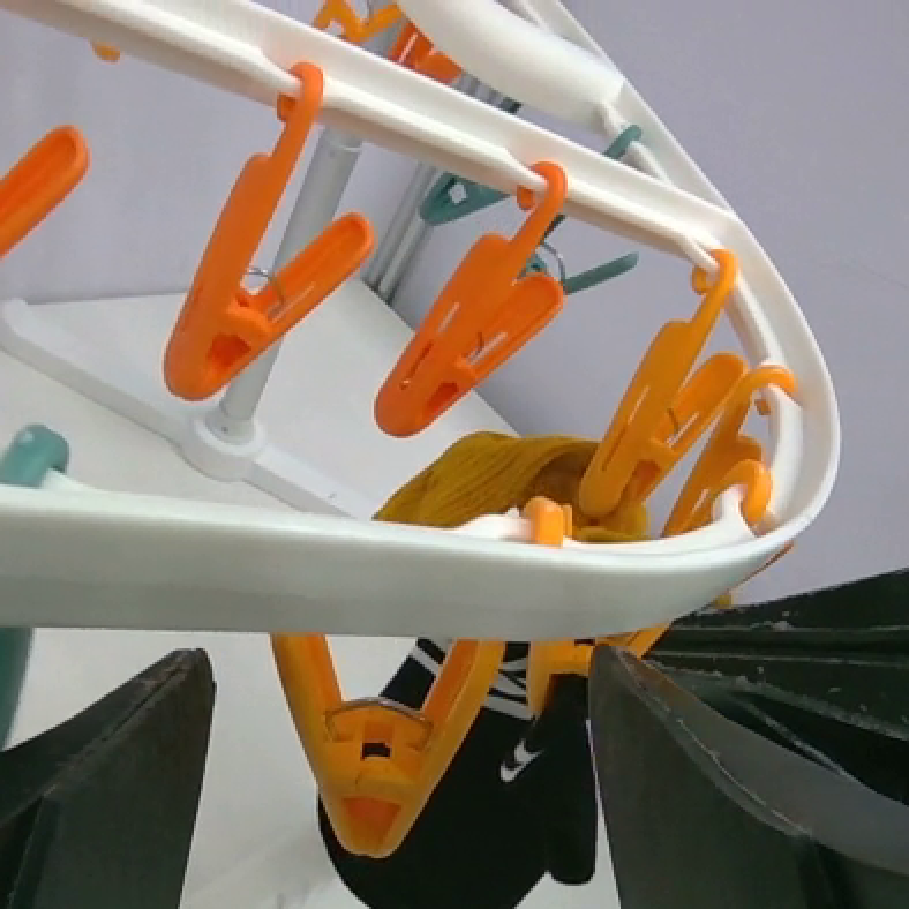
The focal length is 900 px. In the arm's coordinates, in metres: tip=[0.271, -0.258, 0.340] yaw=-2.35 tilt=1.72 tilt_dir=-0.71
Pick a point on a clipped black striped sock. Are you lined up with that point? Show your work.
Clipped black striped sock: at (460, 843)
Going straight down, the gripper lands: below the picture
Error right in the picture ≈ 0.050 m
Error up in the picture ≈ 0.023 m
Picture right, in the arm's axes = (cos(yaw), sin(yaw)) = (cos(-2.35), sin(-2.35)) = (-0.703, -0.711)
Picture up, in the arm's axes = (-sin(yaw), cos(yaw)) = (0.711, -0.703)
Move = error right · picture right + error up · picture up = 0.050 · (-0.703, -0.711) + 0.023 · (0.711, -0.703) = (-0.019, -0.052) m
Target = tip + move = (0.271, -0.258) + (-0.019, -0.052) = (0.252, -0.310) m
Length of the move = √((-0.019)² + (-0.052)²) = 0.055 m
Lined up (within 0.02 m)? 0.055 ≥ 0.02, so no
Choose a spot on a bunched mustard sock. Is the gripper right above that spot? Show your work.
Bunched mustard sock: at (483, 481)
Going straight down, the gripper lands: below the picture
Error right in the picture ≈ 0.048 m
Error up in the picture ≈ 0.135 m
Picture right, in the arm's axes = (cos(yaw), sin(yaw)) = (cos(-2.35), sin(-2.35)) = (-0.703, -0.711)
Picture up, in the arm's axes = (-sin(yaw), cos(yaw)) = (0.711, -0.703)
Move = error right · picture right + error up · picture up = 0.048 · (-0.703, -0.711) + 0.135 · (0.711, -0.703) = (0.062, -0.129) m
Target = tip + move = (0.271, -0.258) + (0.062, -0.129) = (0.333, -0.387) m
Length of the move = √(0.062² + (-0.129)²) = 0.143 m
Lined up (within 0.02 m)? 0.143 ≥ 0.02, so no
